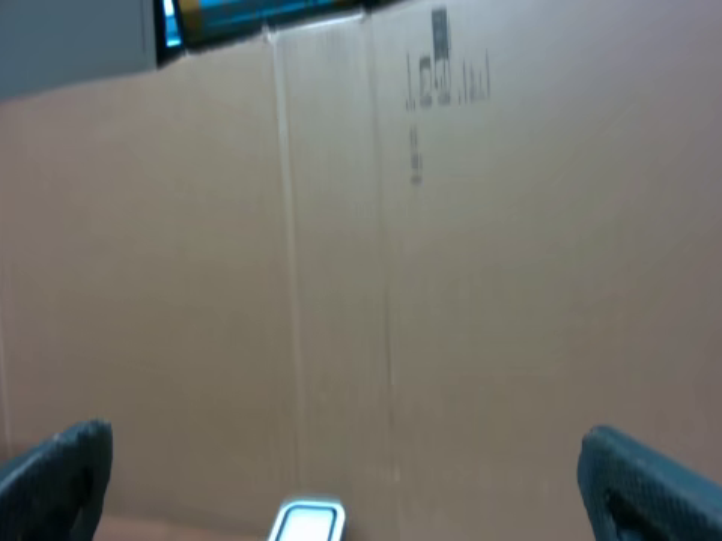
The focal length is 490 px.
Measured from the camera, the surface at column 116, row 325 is eight hundred forty-two millimetres away.
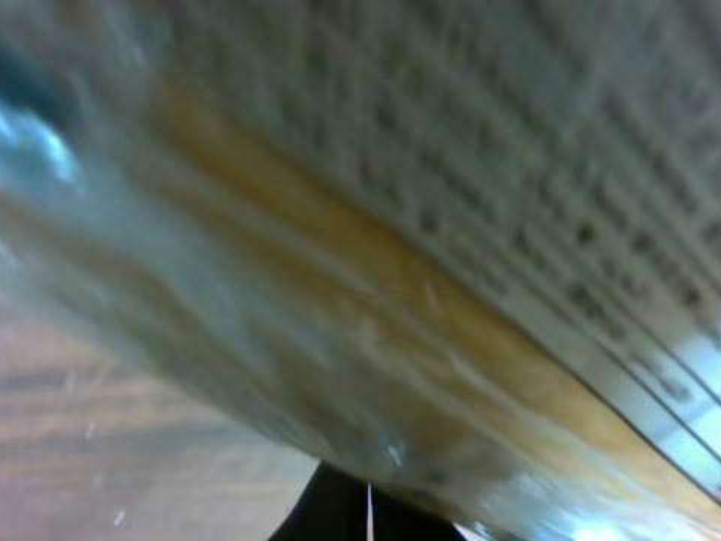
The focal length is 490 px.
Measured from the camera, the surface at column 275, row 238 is seventy-six millimetres away.
